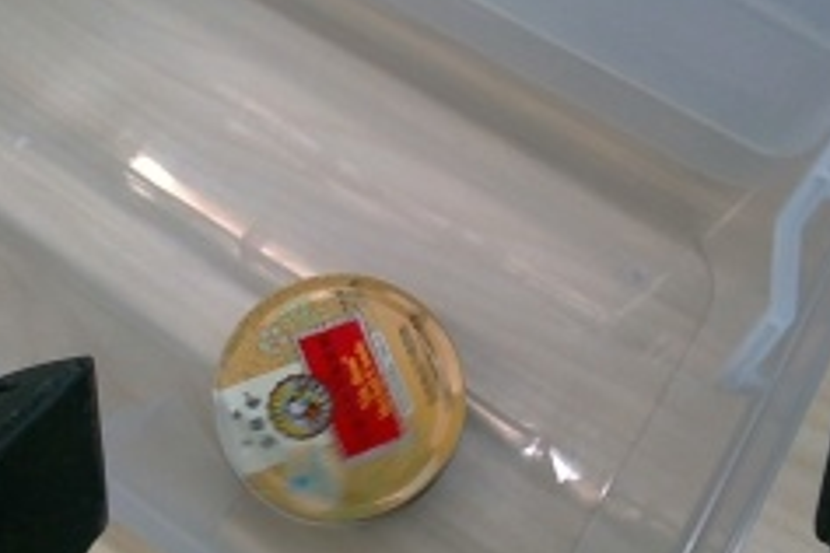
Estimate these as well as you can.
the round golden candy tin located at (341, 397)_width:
7cm
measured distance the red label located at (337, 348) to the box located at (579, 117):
14cm
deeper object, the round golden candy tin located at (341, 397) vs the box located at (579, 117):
the box
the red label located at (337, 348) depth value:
21cm
